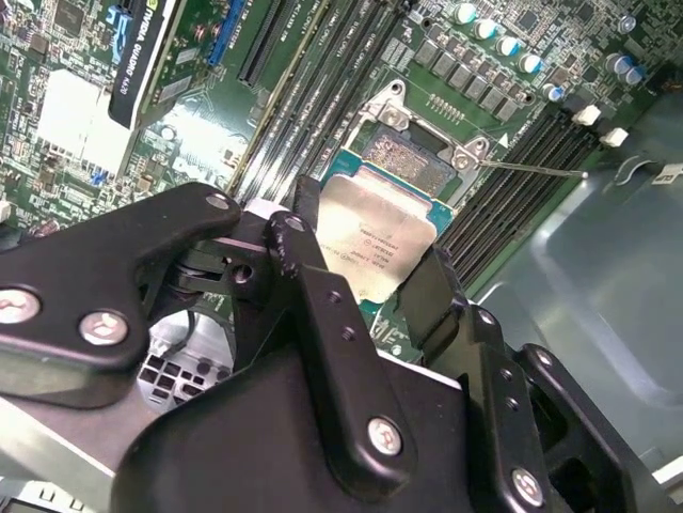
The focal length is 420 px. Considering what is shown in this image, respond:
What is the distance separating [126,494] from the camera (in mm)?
49

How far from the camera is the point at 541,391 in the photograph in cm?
10.5

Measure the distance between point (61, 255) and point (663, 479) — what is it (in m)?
0.181

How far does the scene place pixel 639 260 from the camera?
0.190 metres

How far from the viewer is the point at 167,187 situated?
0.815ft

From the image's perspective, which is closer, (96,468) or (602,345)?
(96,468)

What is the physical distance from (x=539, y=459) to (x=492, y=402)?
0.040 feet

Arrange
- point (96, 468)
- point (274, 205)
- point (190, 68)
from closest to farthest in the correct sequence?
point (96, 468), point (274, 205), point (190, 68)

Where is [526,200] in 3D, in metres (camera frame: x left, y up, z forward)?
(-0.110, 0.032, 0.247)

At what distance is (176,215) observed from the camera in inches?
3.57

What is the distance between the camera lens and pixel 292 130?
228mm

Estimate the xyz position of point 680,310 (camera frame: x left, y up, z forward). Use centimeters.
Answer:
(-13.3, -2.2, 16.3)

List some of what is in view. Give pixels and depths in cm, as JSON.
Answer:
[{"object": "thin lever", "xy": [534, 168], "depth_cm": 23.7}, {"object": "cpu", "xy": [379, 235], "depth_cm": 14.4}]

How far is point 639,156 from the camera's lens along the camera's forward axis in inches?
8.45

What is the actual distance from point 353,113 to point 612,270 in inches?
5.92

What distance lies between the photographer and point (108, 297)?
6.4 centimetres

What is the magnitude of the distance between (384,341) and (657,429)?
17.8cm

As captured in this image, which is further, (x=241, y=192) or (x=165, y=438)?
(x=241, y=192)
